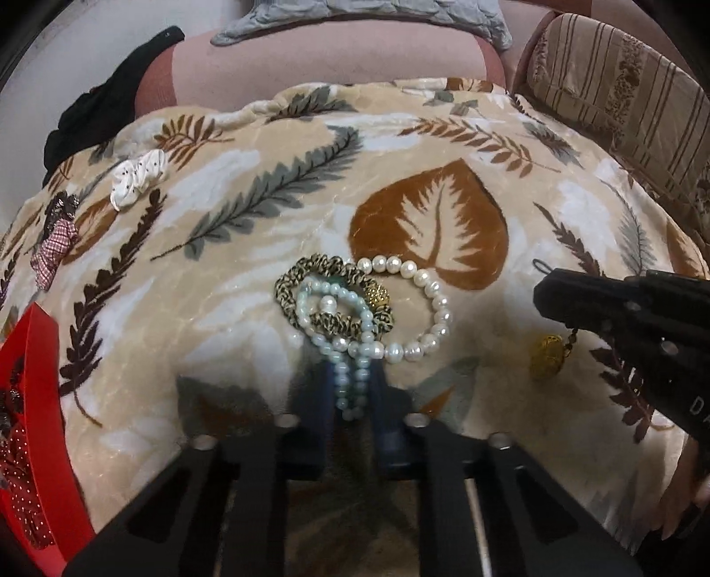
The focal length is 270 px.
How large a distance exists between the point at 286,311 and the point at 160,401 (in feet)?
0.292

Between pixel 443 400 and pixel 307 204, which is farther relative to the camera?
pixel 307 204

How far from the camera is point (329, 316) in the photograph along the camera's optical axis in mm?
137

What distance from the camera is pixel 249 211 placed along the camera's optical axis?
7.59 inches

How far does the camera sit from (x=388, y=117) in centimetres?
29.2

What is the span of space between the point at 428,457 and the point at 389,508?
4.7 centimetres

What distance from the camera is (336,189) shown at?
20.3cm

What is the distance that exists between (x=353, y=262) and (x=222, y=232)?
0.103m

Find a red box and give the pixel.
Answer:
(36,400)

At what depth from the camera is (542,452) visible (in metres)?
0.092

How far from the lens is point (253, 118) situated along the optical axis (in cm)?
31.2

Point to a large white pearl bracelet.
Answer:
[437,306]

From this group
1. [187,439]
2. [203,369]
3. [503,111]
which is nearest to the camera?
[187,439]

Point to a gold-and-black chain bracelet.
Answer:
(320, 275)

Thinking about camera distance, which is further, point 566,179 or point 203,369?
point 566,179

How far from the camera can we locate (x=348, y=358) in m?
0.128

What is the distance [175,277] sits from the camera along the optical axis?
15.9cm

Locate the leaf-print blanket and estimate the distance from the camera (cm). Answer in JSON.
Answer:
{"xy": [249, 222], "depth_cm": 18.5}

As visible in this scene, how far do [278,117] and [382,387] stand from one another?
37.5 cm

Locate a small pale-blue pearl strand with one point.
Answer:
[351,377]

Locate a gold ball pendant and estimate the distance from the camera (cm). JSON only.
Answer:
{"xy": [548, 355], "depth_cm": 11.1}

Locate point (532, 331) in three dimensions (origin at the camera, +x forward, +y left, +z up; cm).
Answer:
(13.6, -10.7, -2.0)

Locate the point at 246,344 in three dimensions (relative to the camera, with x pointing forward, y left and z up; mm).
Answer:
(133, 55, -24)
